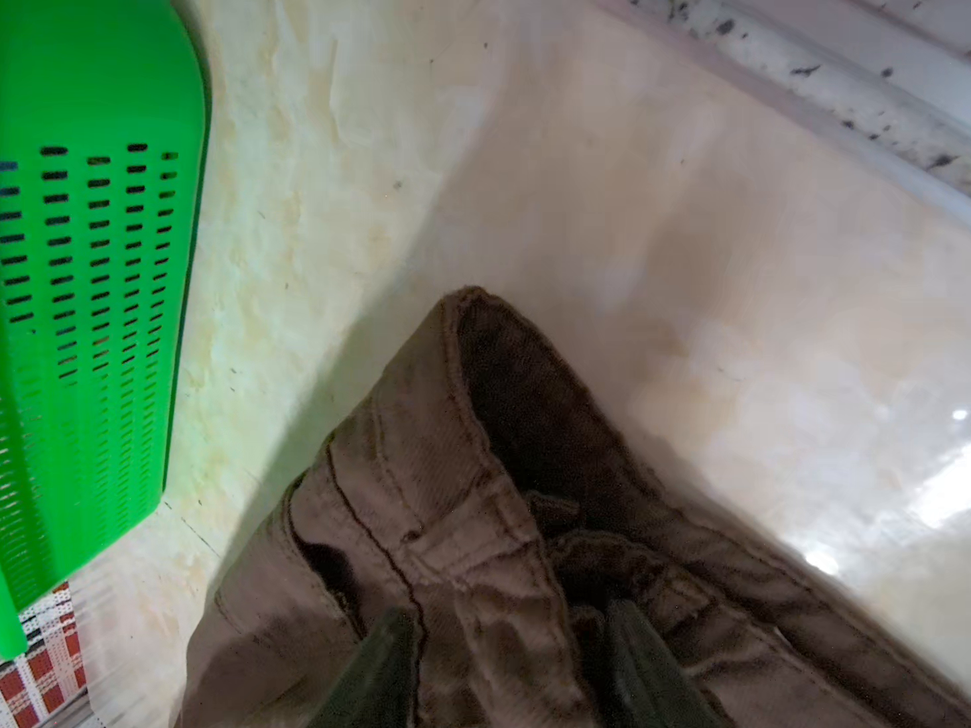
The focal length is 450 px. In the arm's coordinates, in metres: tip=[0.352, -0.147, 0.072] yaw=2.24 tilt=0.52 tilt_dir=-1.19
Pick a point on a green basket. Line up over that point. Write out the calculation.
Green basket: pixel (36, 106)
Where the gripper would land: (586, 518)
Gap right in the image: about -0.144 m
Gap up in the image: about 0.108 m
Image right, in the arm's axes = (cos(yaw), sin(yaw)) = (cos(2.24), sin(2.24)) = (-0.620, 0.784)
Image up, in the arm's axes = (-sin(yaw), cos(yaw)) = (-0.784, -0.620)
Move = gap right * image right + gap up * image up = -0.144 * (-0.620, 0.784) + 0.108 * (-0.784, -0.620) = (0.005, -0.180) m
New position = tip + move = (0.352, -0.147) + (0.005, -0.180) = (0.357, -0.327) m
Distance to move = sqrt(0.005^2 + (-0.180)^2) = 0.180 m
Already lined up (within 0.02 m)? 0.180 >= 0.02, so no
